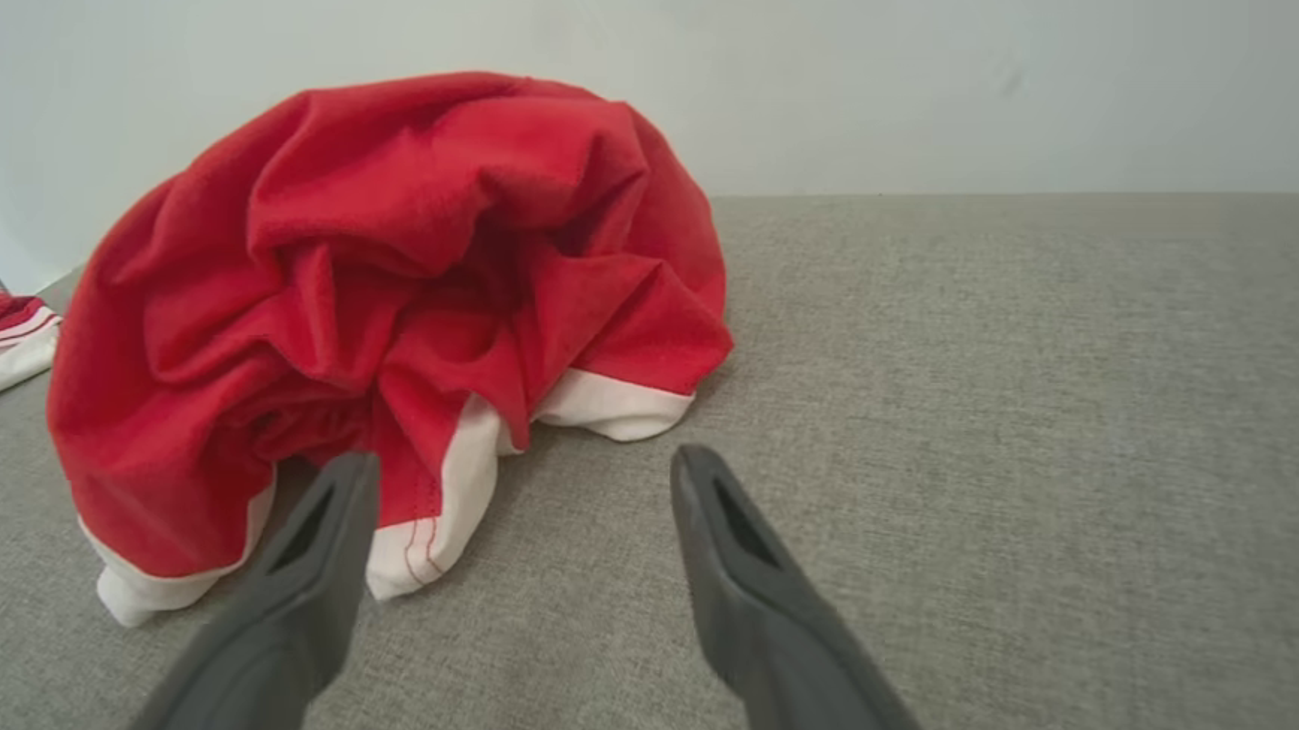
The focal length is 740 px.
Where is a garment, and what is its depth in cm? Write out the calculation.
Pixel: (399, 262)
Endpoints: (81, 520), (664, 141)
Span in the image = sqrt((664 - 81)^2 + (520 - 141)^2) = 695 px
Real span: about 17.6 cm
Depth = focal length * real span / span in the image = 740 * 17.6 / 695 = 18.7 cm
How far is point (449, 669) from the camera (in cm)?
16.6
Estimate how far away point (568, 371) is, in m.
0.205
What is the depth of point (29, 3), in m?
0.705
